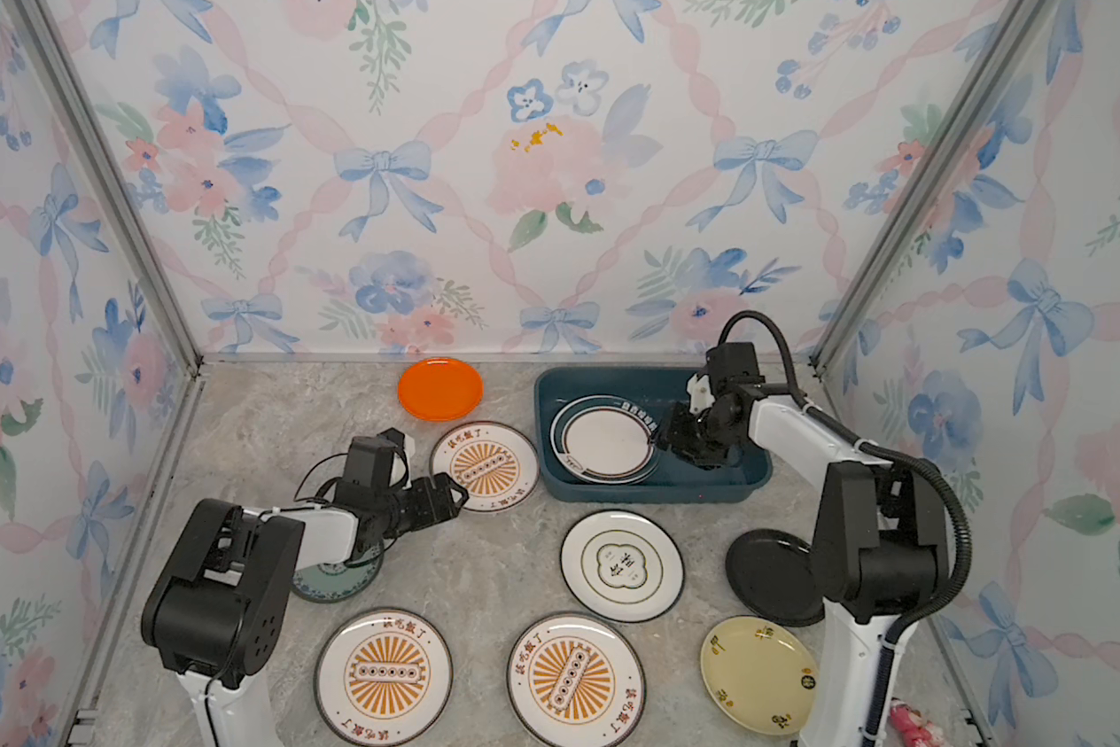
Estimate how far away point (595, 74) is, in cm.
89.1
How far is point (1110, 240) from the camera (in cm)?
71.0
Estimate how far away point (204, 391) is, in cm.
120.8
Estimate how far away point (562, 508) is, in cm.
102.8
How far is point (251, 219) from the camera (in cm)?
104.6
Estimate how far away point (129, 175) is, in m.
0.986
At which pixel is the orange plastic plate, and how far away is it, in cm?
(433, 389), 118.3 cm
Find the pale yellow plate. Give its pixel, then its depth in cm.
(760, 675), 86.2 cm
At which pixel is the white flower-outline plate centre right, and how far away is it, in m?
(618, 565), 0.963 m
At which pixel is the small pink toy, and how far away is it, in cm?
(921, 735), 79.3 cm
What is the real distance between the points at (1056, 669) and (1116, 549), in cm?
17.3
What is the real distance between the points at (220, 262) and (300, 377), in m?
0.236
